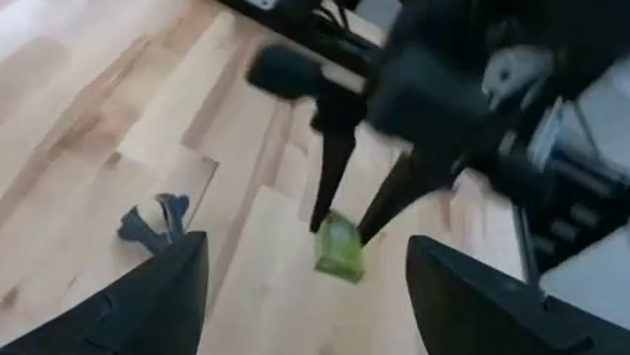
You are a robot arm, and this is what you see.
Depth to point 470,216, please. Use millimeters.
592 millimeters
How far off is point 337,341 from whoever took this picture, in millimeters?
387 millimeters
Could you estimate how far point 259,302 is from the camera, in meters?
0.374 meters
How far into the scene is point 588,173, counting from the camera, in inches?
30.5 inches
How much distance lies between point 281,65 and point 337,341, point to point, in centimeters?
23.2 centimeters
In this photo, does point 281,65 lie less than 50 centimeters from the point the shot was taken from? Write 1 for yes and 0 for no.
1
